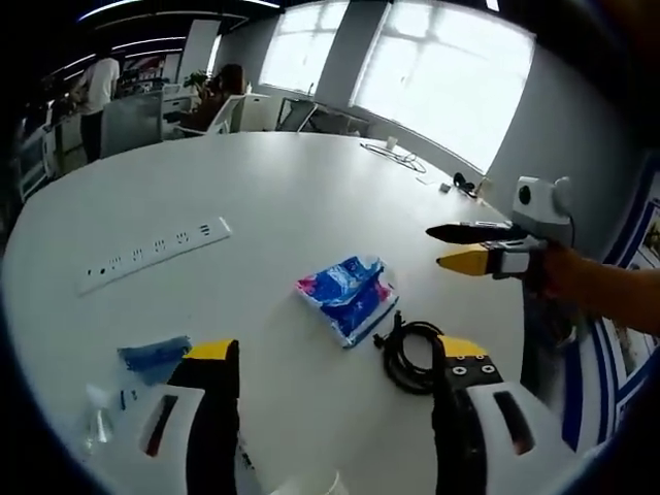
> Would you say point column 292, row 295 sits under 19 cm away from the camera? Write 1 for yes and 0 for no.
0
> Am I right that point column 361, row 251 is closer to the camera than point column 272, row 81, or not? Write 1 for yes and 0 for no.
1
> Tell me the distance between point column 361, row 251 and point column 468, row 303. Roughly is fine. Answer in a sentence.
Between point column 361, row 251 and point column 468, row 303, the distance is 25 cm.
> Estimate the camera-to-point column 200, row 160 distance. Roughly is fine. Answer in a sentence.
The camera is separated from point column 200, row 160 by 50 cm.
